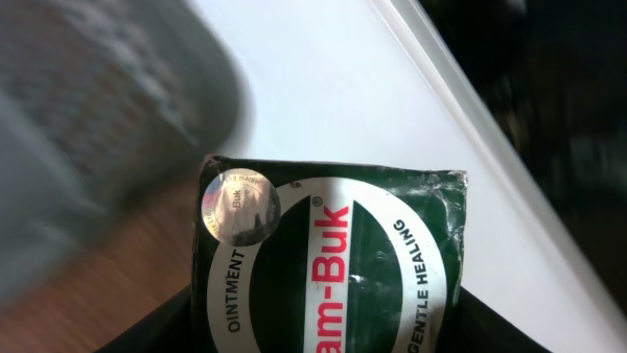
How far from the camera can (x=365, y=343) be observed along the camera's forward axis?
7.7 cm

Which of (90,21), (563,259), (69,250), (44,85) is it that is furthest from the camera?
(563,259)

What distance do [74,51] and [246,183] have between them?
12.76 inches

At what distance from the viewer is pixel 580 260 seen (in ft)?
1.456

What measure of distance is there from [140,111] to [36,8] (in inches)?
4.87

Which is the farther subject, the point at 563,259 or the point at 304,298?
the point at 563,259

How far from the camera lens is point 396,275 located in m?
0.078

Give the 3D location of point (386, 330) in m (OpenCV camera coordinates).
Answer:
(0.017, 0.035, 0.077)

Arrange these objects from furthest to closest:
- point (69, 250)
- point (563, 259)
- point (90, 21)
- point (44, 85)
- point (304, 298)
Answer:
point (563, 259), point (69, 250), point (44, 85), point (90, 21), point (304, 298)

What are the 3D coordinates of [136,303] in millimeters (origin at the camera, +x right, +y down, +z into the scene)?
(-210, 151, 400)

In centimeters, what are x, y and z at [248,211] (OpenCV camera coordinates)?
(-1.5, 0.8, 7.7)

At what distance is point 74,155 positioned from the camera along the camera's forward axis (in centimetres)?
36.6

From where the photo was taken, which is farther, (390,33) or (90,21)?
(390,33)

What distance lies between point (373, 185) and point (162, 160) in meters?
0.294

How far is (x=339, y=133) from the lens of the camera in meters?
0.406

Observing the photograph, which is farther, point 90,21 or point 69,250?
point 69,250

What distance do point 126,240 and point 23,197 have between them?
11.6cm

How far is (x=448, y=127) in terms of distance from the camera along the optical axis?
392 millimetres

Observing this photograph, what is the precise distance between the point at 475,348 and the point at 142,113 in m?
0.320

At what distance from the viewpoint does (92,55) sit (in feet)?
0.988

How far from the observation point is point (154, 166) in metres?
0.333

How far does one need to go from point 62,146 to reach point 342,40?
1.076ft

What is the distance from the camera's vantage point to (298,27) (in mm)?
373
